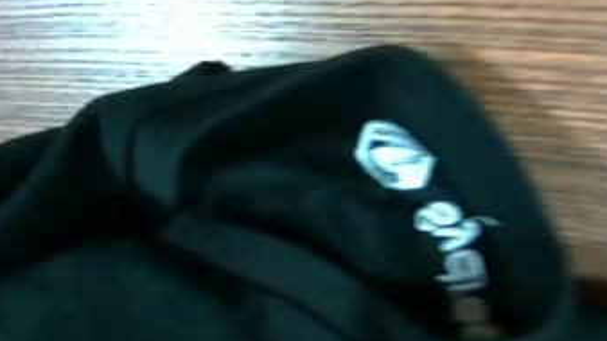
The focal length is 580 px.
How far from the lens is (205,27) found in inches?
6.45

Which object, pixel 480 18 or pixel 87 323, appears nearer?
pixel 480 18

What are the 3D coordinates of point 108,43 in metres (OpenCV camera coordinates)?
(-0.059, -0.039, 0.178)

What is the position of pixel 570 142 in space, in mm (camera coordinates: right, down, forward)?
(62, -6, 135)

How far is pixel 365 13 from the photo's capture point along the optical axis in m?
0.146

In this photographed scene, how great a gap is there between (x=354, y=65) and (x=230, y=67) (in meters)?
0.043

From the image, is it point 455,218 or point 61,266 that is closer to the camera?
point 455,218

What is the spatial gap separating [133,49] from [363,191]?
0.273 ft

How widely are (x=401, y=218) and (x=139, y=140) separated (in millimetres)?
69

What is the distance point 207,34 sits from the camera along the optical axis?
16.4 centimetres

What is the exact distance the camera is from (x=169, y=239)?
16.4 centimetres

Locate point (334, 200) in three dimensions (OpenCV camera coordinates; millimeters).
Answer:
(8, 7, 148)

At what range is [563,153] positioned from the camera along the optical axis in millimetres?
136

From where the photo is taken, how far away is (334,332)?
148 millimetres

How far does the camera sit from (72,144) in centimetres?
16.0

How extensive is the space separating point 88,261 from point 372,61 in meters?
0.101

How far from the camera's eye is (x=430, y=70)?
0.435ft

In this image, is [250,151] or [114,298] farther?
[114,298]

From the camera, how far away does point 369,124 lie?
143 millimetres

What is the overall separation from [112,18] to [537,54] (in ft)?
0.395

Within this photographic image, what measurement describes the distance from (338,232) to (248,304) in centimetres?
3.3
